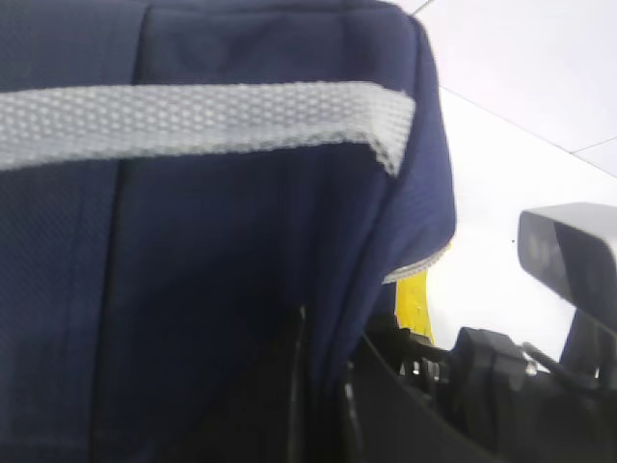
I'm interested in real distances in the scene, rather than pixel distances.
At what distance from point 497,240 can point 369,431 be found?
55.9 cm

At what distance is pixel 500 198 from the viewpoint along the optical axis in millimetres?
602

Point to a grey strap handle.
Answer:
(193, 121)

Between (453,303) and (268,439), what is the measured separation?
0.481m

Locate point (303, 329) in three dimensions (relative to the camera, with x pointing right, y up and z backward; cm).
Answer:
(-0.1, -2.4, -10.1)

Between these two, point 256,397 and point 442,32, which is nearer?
point 256,397

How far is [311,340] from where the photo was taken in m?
0.097

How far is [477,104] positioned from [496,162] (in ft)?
0.257

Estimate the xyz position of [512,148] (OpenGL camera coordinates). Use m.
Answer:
(0.274, 0.091, -0.640)

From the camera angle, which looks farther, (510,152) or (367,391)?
(510,152)

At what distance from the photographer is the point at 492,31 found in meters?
0.479

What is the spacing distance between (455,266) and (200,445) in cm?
49.8

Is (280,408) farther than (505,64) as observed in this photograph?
No

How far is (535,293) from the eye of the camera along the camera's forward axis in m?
0.597

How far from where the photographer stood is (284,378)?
0.083m

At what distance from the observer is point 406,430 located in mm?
68

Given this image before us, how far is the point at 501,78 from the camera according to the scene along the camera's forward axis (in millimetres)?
552

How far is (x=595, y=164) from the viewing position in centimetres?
72.8
